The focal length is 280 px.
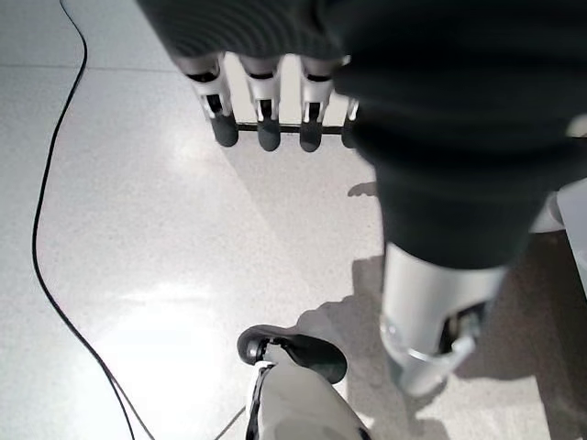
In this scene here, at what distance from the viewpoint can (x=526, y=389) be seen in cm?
47.1

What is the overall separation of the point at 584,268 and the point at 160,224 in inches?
28.58

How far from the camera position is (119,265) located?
1.688ft

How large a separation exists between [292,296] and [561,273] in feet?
1.64

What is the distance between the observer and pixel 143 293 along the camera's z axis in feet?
1.64

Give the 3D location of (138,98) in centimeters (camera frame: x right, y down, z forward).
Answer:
(-33.2, -31.5, 62.8)

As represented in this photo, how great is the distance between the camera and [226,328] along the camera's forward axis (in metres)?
0.49

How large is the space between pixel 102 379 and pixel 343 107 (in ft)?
2.09

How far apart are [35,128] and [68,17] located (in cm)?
32.2

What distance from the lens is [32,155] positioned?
57.6cm

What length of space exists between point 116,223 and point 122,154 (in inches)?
5.93

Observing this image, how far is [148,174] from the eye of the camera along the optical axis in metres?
0.57

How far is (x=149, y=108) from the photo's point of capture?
62.0 centimetres

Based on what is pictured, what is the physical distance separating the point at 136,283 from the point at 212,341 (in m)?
0.17

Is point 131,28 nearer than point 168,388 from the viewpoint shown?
No

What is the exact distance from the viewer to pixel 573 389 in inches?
18.68

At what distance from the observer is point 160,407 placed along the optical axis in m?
0.44

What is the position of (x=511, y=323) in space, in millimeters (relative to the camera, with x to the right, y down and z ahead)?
(389, 142, 505)

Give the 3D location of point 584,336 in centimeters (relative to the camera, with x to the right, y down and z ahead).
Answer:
(52.0, 16.7, 50.4)
